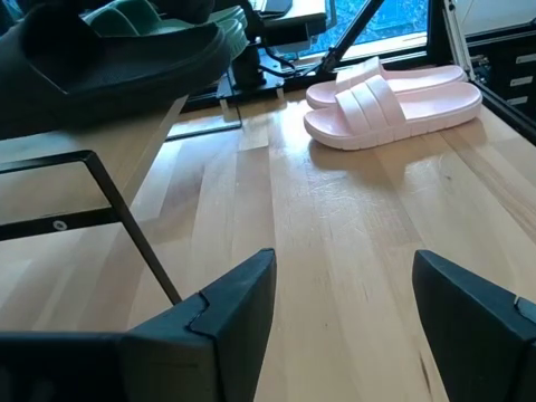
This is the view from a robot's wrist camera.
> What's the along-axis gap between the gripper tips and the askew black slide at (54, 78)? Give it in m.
approx. 0.188 m
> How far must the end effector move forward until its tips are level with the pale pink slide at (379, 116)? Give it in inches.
approx. 15.6 in
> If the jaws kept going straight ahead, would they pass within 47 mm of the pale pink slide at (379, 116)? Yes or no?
no
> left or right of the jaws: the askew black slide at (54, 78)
left
